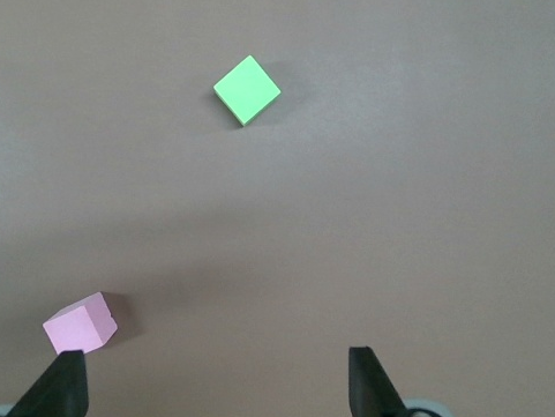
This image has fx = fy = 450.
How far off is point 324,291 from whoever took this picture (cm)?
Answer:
64.2cm, roughly.
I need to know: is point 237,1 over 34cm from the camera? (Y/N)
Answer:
Y
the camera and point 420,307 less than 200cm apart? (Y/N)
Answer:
Y
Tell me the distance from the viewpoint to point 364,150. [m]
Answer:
0.619m.
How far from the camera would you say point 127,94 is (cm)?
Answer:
Looks like 59.6cm.
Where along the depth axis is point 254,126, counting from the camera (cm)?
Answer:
It's 60.9cm away.
